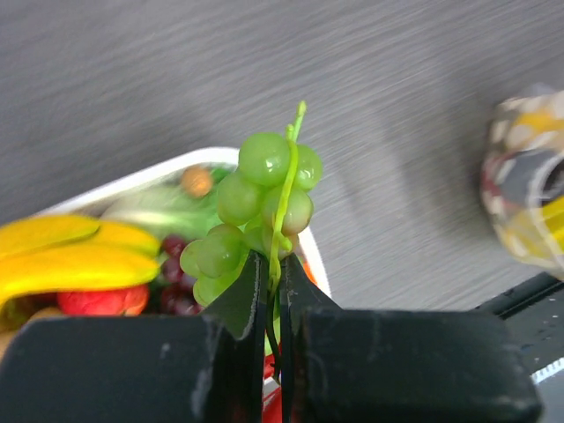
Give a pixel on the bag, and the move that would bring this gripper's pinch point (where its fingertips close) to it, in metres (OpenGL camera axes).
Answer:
(529,175), offset (0.237, 0.054, -0.176)

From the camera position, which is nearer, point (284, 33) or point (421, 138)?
point (284, 33)

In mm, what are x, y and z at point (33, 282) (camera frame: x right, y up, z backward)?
(-163, -45, -225)

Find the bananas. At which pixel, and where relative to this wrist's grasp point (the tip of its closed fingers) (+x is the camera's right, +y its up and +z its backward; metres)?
[70,251], offset (-0.149, -0.009, -0.097)

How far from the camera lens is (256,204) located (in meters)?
0.136

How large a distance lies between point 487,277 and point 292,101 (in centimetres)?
36.7

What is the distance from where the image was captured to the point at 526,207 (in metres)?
0.329

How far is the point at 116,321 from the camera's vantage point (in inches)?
1.33

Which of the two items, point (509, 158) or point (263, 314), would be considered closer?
point (263, 314)

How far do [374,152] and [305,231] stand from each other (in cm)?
16.1

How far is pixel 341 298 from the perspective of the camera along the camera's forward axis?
450 millimetres

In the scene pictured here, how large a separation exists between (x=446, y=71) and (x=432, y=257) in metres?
0.241

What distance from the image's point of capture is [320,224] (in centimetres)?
43.0

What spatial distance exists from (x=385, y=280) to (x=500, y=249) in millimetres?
179

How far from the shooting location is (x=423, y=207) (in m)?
0.453

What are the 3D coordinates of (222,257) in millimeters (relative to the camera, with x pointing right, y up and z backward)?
(-25, -18, -142)

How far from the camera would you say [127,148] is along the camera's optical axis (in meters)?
0.377

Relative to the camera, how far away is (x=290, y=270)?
0.382ft

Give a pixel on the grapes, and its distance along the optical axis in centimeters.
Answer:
(264, 189), 13.6 centimeters

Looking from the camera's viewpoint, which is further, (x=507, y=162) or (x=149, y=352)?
(x=507, y=162)
